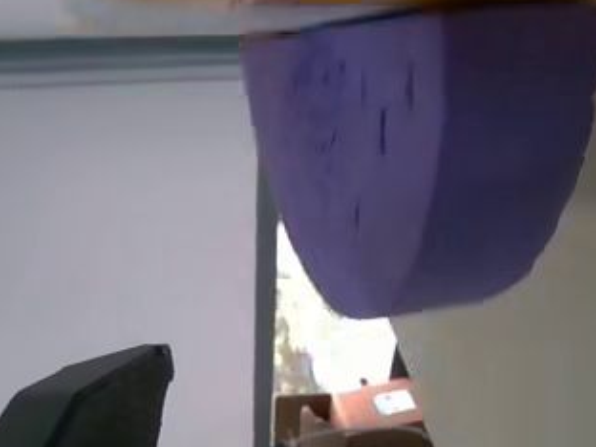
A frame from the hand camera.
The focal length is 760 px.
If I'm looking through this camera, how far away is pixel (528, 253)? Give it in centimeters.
Looks like 10.5 cm.
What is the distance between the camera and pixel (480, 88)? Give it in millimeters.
About 84 mm.
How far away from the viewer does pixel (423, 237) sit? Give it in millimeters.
It's about 97 mm away.
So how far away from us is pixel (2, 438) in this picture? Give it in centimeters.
I'd say 7.1 cm.
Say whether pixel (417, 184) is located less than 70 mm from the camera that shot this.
Nope
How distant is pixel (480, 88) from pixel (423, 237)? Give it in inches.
Best guess: 0.9 in.
